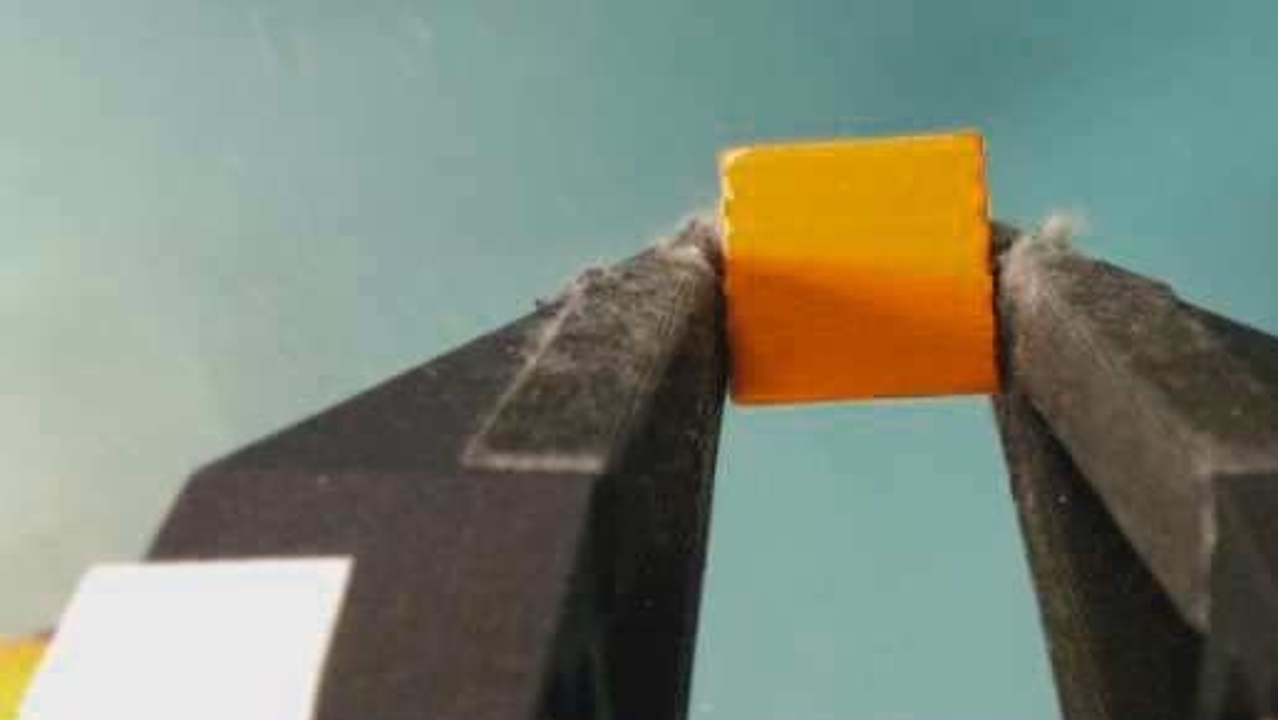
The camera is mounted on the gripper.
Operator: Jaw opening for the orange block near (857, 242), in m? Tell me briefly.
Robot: The orange block near (857, 242) has a width of 0.022 m.
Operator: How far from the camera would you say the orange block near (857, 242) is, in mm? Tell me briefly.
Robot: The depth of the orange block near (857, 242) is 132 mm.
